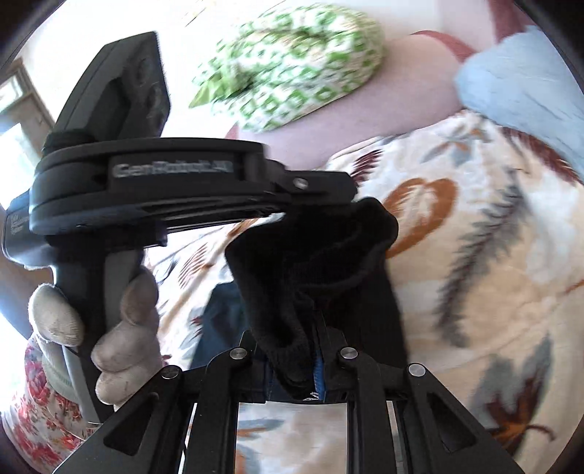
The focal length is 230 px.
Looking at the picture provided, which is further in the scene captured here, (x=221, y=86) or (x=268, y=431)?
(x=221, y=86)

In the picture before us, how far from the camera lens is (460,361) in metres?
0.114

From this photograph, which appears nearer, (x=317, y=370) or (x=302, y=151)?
(x=317, y=370)

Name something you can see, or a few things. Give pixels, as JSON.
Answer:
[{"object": "blanket", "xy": [492, 274]}, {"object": "pants", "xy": [321, 256]}]

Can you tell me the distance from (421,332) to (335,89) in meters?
0.435

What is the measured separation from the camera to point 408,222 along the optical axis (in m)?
0.239

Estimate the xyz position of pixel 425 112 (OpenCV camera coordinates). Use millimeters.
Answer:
(288, -294, 340)

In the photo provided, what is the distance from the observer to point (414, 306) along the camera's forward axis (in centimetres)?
17.5

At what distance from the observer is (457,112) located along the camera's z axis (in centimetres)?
30.8

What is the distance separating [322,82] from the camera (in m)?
0.333

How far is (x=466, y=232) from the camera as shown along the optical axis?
0.182 m

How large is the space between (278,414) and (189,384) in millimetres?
152

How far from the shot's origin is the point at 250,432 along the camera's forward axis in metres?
0.169

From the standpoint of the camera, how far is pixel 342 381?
67 mm

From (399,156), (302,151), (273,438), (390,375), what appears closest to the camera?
(390,375)

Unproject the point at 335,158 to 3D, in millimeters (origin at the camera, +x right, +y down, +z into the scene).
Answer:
(105, -209, 467)

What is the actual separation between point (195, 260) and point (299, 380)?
0.517m

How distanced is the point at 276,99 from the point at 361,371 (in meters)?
0.489
